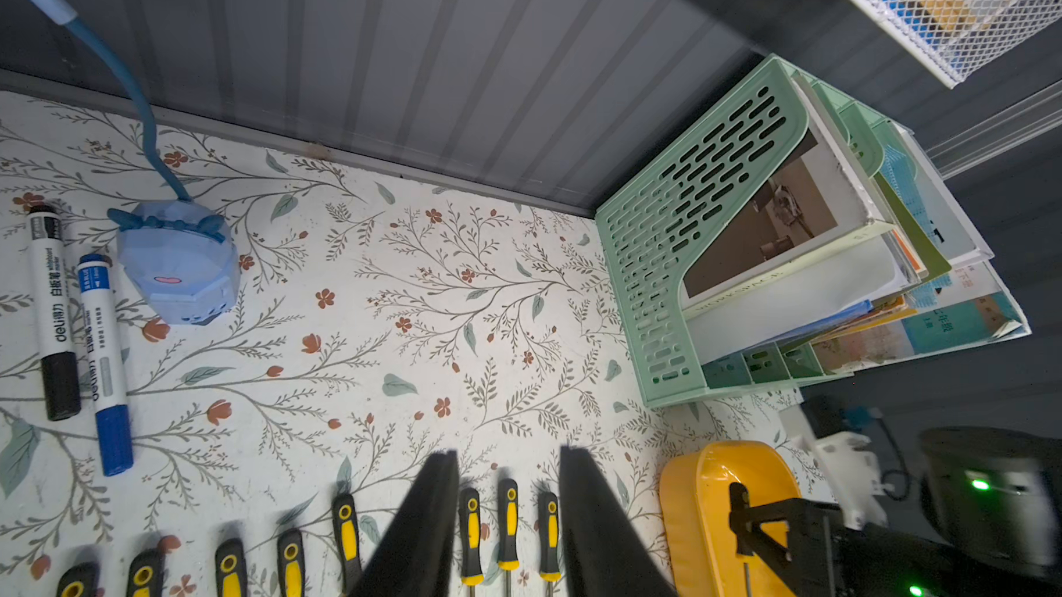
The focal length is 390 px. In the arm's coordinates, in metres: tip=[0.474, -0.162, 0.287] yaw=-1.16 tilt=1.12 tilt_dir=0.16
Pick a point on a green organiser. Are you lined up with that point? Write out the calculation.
Green organiser: pixel (668, 213)
Where the gripper would land if it went straight down: (347, 507)
Offset right in the image ~ 0.285 m
Offset up in the image ~ 0.274 m
Image right, in the arm's axes = (cos(yaw), sin(yaw)) = (cos(-1.16), sin(-1.16)) = (0.399, -0.917)
Image up, in the arm's axes = (-sin(yaw), cos(yaw)) = (0.917, 0.399)
Move = offset right * image right + offset up * image up = 0.285 * (0.399, -0.917) + 0.274 * (0.917, 0.399) = (0.365, -0.152) m
Target = tip + move = (0.474, -0.162) + (0.365, -0.152) = (0.839, -0.314) m
Distance to move = sqrt(0.365**2 + (-0.152)**2) = 0.395 m
Lined up (within 0.02 m)? 0.395 >= 0.02, so no
